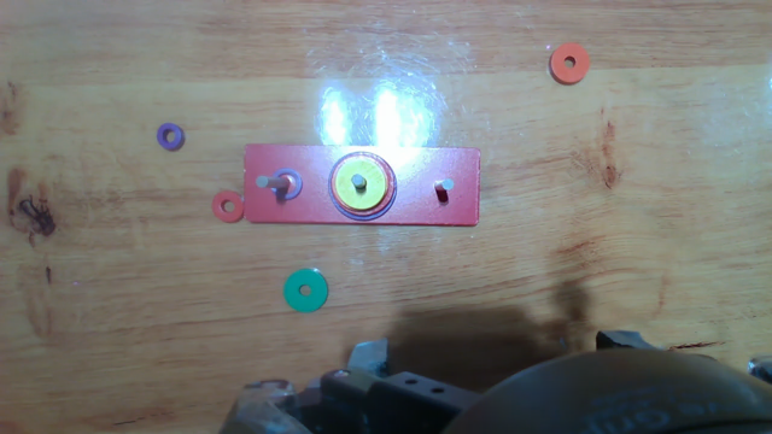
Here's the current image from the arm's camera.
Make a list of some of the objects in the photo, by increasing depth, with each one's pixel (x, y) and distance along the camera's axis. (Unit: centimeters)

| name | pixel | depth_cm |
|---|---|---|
| yellow ring | [375, 191] | 38.3 |
| red peg board | [416, 170] | 41.5 |
| orange ring | [565, 75] | 41.8 |
| purple ring | [165, 128] | 42.2 |
| orange ring | [220, 199] | 42.4 |
| green ring | [313, 277] | 42.4 |

